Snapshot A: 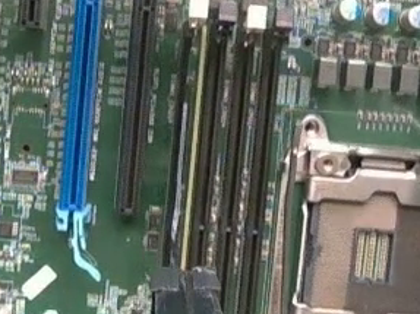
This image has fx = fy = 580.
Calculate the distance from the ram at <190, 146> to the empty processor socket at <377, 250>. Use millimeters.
A string stretched from the ram at <190, 146> to the empty processor socket at <377, 250> would measure 83 mm.
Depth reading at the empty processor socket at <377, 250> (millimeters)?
In camera coordinates, the empty processor socket at <377, 250> has a depth of 235 mm.
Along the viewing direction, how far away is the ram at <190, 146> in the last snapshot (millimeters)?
The ram at <190, 146> in the last snapshot appears at a camera distance of 218 mm.
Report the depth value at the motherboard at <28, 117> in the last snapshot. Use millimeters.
Along the camera's viewing axis, the motherboard at <28, 117> in the last snapshot is 210 mm out.
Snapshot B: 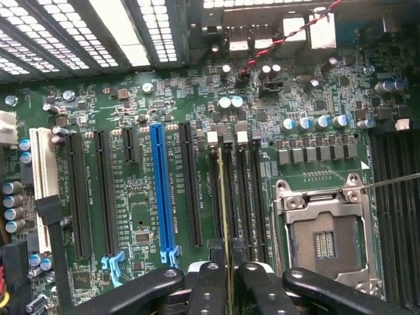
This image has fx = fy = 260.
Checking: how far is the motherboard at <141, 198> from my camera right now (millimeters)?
The motherboard at <141, 198> is at a depth of 192 mm.
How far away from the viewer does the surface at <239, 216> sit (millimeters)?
The distance between the camera and the surface at <239, 216> comes out to 192 mm.
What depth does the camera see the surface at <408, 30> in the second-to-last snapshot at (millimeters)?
By my estimate, the surface at <408, 30> in the second-to-last snapshot is 224 mm from the camera.
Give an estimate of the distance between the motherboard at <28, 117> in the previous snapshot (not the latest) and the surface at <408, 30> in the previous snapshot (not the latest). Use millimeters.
As the crow flies, the motherboard at <28, 117> in the previous snapshot (not the latest) to the surface at <408, 30> in the previous snapshot (not the latest) is 148 mm.
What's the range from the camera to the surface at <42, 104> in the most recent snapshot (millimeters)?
Seen from the camera, the surface at <42, 104> in the most recent snapshot lies at a depth of 190 mm.
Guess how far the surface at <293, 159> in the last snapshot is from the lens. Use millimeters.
The estimated depth of the surface at <293, 159> in the last snapshot from the camera is 191 mm.
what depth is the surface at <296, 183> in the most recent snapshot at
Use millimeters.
The depth of the surface at <296, 183> in the most recent snapshot is 195 mm.
